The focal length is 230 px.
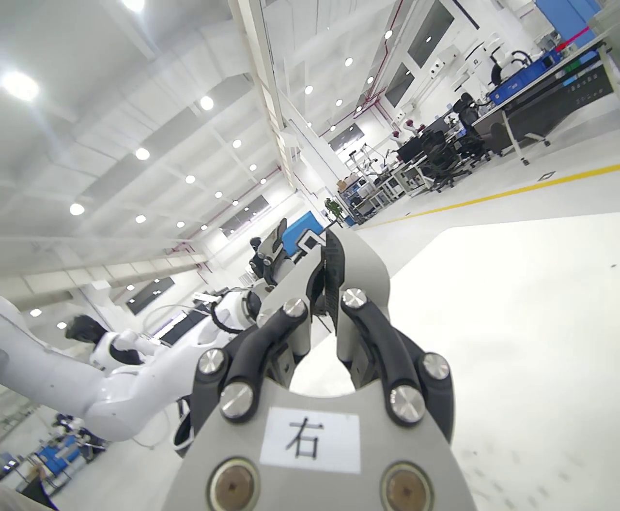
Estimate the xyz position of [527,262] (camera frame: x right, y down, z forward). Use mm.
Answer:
(279, 29, 299)

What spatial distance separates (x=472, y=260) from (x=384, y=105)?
6.566 m

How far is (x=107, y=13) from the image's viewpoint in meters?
1.700

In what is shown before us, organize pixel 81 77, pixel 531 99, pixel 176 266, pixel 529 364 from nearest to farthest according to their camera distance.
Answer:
pixel 529 364 < pixel 81 77 < pixel 531 99 < pixel 176 266

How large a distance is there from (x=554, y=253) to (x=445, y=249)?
21.9 cm

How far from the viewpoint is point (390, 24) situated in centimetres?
414.3

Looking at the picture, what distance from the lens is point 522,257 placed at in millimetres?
312

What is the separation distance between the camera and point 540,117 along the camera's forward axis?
230.3 centimetres

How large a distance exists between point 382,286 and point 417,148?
14.403 feet

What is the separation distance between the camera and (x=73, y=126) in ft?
7.116

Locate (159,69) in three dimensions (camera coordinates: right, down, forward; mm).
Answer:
(-1665, -1816, 2347)

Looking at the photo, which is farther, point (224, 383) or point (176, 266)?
point (176, 266)

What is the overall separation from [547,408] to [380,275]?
19.6cm

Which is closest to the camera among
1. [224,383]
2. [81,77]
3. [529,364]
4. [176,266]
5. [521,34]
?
[224,383]

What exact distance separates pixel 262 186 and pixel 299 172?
1.001 m

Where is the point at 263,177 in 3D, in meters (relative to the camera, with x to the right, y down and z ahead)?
(-1.295, -1.597, 5.856)

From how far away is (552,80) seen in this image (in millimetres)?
2008

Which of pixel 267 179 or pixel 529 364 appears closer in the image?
pixel 529 364

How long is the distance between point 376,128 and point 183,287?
20.002 feet

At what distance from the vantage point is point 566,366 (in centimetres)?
17.4

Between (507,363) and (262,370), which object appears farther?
(507,363)

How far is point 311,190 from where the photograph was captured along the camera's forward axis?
5.765 m

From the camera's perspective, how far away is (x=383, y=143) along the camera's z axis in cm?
566.5
